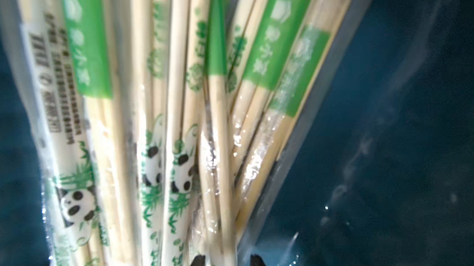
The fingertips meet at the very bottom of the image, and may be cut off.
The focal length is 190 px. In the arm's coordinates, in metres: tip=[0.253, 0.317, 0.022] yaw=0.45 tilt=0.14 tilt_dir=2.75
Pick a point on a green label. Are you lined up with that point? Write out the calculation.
Green label: pixel (288, 0)
Going straight down, the gripper lands at: (227, 262)
Offset right in the image ≈ 0.017 m
Offset up in the image ≈ 0.100 m
Image right, in the arm's axes = (cos(yaw), sin(yaw)) = (cos(0.45), sin(0.45)) = (0.900, 0.435)
Image up, in the arm's axes = (-sin(yaw), cos(yaw)) = (-0.435, 0.900)
Move = offset right × image right + offset up × image up = 0.017 × (0.900, 0.435) + 0.100 × (-0.435, 0.900) = (-0.028, 0.097) m
Goal = tip + move = (0.253, 0.317) + (-0.028, 0.097) = (0.225, 0.414) m
Length of the move = √((-0.028)² + 0.097²) = 0.101 m
Lined up (within 0.02 m)? 0.101 ≥ 0.02, so no
